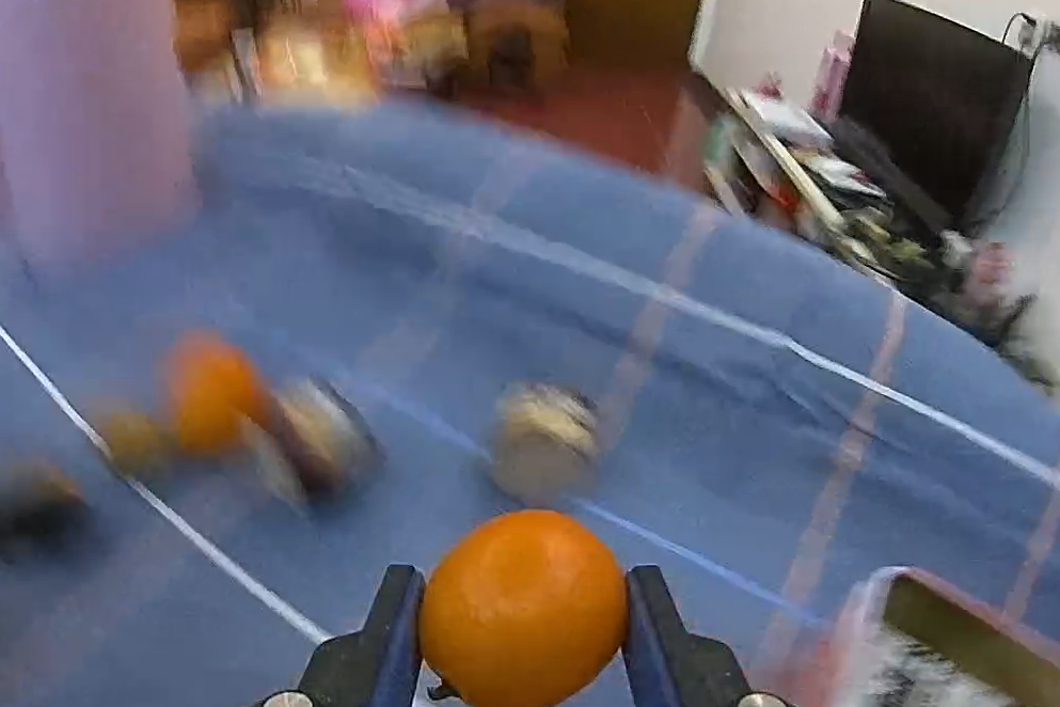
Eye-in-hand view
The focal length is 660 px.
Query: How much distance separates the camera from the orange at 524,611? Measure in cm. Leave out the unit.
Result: 10.6
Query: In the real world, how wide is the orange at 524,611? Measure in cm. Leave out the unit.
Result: 3.8
